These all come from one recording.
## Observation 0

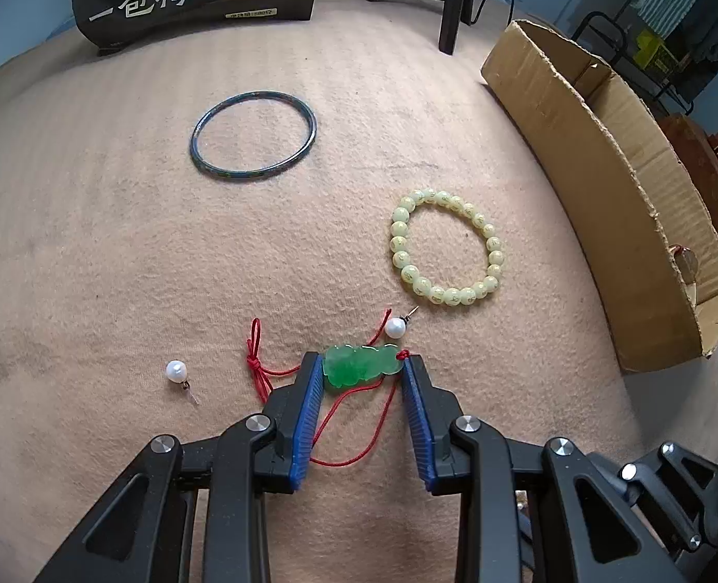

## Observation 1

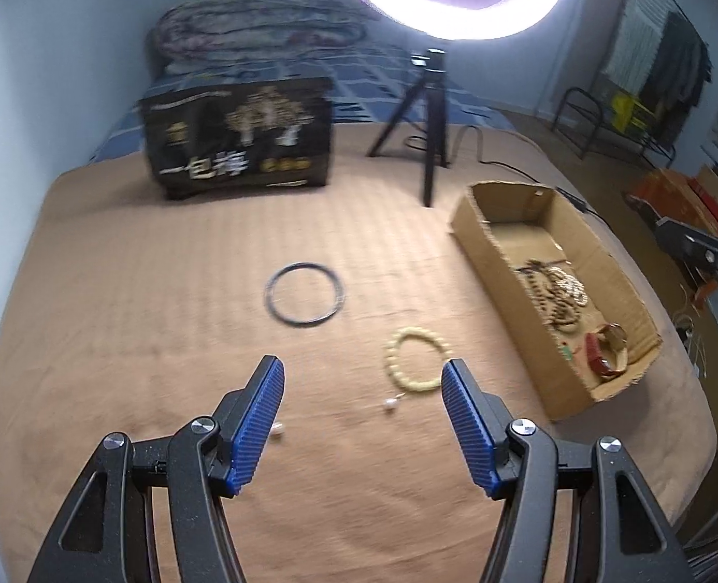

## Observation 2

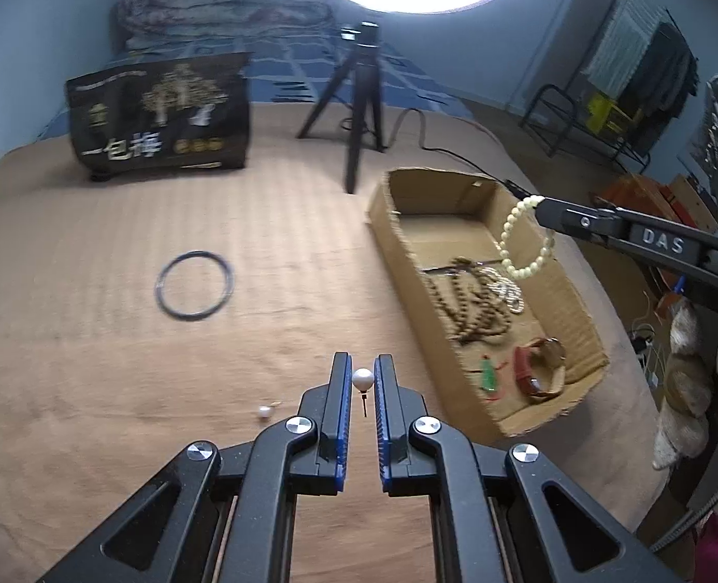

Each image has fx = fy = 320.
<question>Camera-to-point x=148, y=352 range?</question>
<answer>214 millimetres</answer>
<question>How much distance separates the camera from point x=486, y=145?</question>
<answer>559 millimetres</answer>
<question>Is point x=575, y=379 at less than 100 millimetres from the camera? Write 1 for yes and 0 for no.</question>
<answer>0</answer>
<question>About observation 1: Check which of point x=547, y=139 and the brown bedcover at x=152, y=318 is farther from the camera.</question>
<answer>point x=547, y=139</answer>
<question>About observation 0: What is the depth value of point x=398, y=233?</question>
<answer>144 millimetres</answer>
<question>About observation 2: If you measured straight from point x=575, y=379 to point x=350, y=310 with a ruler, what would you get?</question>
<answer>249 millimetres</answer>
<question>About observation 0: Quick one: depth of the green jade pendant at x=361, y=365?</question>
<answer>121 millimetres</answer>
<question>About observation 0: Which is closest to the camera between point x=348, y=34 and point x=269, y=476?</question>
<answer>point x=269, y=476</answer>
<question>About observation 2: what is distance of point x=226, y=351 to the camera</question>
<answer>233 millimetres</answer>
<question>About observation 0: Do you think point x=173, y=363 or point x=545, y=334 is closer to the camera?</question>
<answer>point x=173, y=363</answer>
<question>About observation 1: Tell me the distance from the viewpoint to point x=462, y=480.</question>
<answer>210 millimetres</answer>
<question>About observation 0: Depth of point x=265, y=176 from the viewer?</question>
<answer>146 millimetres</answer>
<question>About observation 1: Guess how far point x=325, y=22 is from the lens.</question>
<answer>761 millimetres</answer>
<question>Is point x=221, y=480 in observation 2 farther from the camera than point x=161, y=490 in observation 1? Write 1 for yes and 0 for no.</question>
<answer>0</answer>
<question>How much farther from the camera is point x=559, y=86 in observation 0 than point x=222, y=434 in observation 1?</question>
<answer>57 millimetres</answer>
